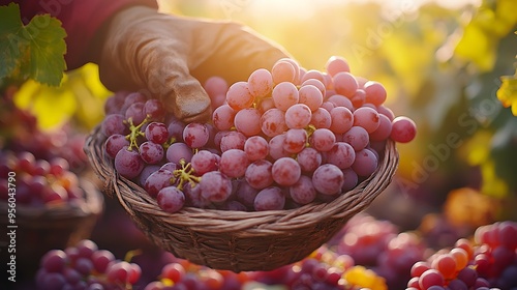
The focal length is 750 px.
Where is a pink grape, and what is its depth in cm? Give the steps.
Position in the image: (328, 179)
Endpoints: (312, 174), (342, 183)
Apparent span = √((342 - 312)² + (183 - 174)²) = 31 px
Physical span ≈ 2.2 cm
Depth = focal length · physical span / apparent span = 750 · 2.2 / 31 = 53.2 cm
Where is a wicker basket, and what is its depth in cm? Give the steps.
Position in the image: (240, 227)
Endpoints: (107, 193), (364, 208)
Apparent span = √((364 - 107)² + (208 - 193)²) = 257 px
Physical span ≈ 18.7 cm
Depth = focal length · physical span / apparent span = 750 · 18.7 / 257 = 54.6 cm
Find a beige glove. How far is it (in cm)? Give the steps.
Position in the image: (180, 56)
Endpoints: (101, 54), (285, 56)
Apparent span = √((285 - 101)² + (56 - 54)²) = 184 px
Physical span ≈ 15.4 cm
Depth = focal length · physical span / apparent span = 750 · 15.4 / 184 = 62.8 cm
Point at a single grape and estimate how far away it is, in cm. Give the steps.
Position in the image: (269, 199)
Endpoints: (253, 204), (283, 196)
Apparent span = √((283 - 253)² + (204 - 196)²) = 31 px
Physical span ≈ 2.2 cm
Depth = focal length · physical span / apparent span = 750 · 2.2 / 31 = 53.2 cm
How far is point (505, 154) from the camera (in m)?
0.813
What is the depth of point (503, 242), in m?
0.663
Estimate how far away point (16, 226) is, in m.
0.749
